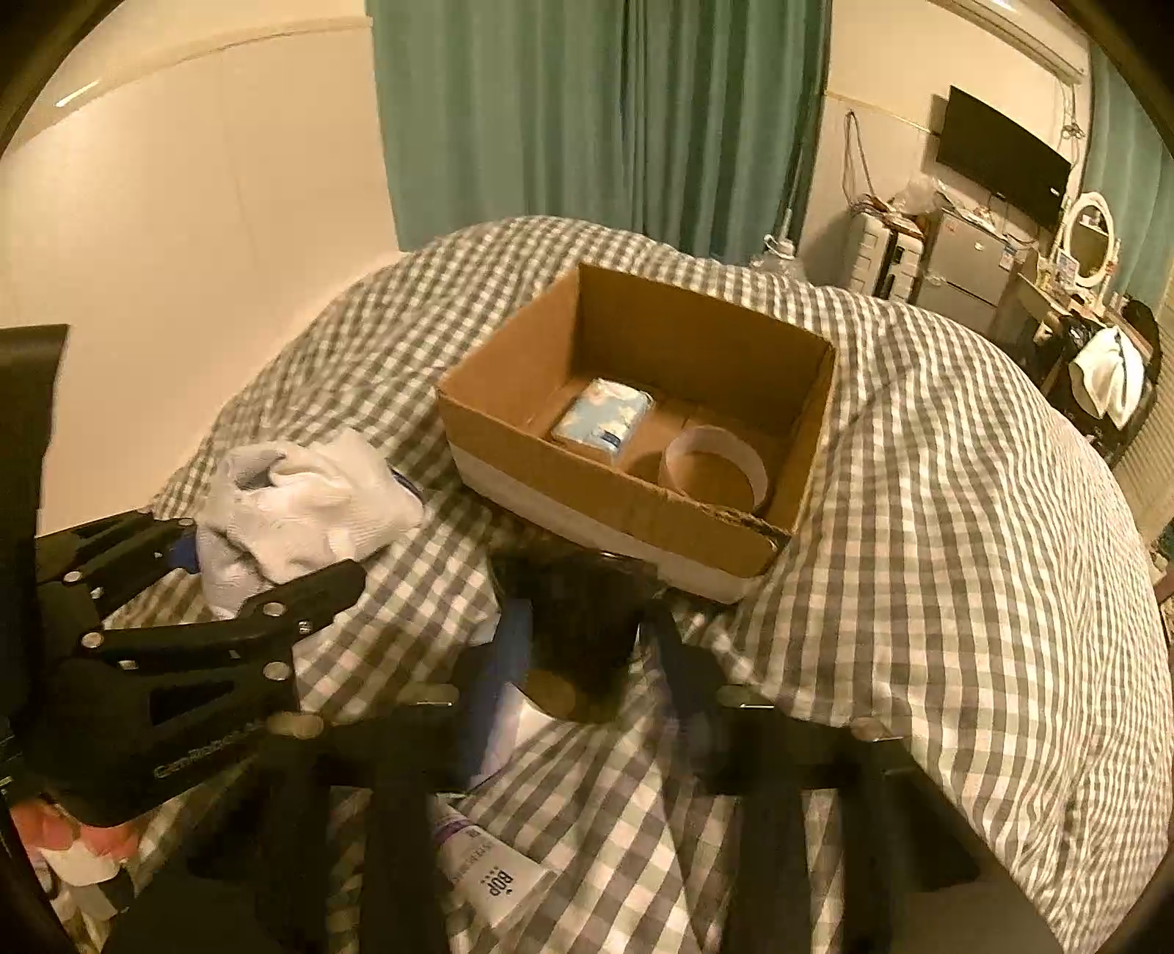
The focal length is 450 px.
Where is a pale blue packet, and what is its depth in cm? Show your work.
Pixel: (605, 415)
Endpoints: (575, 400), (630, 435)
Span in pixels = √((630 - 575)² + (435 - 400)²) = 65 px
Actual span ≈ 5.4 cm
Depth = focal length × actual span / span in pixels = 450 × 5.4 / 65 = 37.4 cm
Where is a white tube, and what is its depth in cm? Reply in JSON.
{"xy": [486, 872], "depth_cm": 12.7}
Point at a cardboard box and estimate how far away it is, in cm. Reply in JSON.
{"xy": [727, 365], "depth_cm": 35.8}
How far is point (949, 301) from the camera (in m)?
1.32
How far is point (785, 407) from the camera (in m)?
0.36
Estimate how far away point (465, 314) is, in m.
0.40
